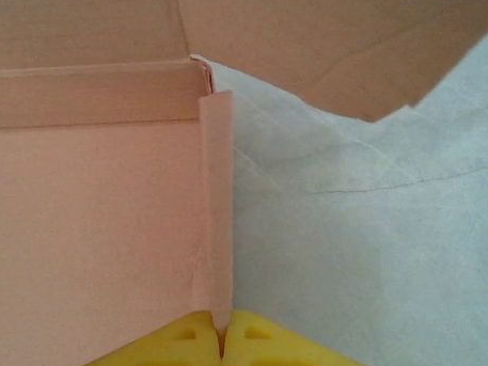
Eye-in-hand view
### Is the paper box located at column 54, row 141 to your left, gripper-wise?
yes

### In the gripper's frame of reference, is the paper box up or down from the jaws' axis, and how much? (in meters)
0.027 m up

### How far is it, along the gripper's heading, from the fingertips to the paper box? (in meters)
around 0.048 m

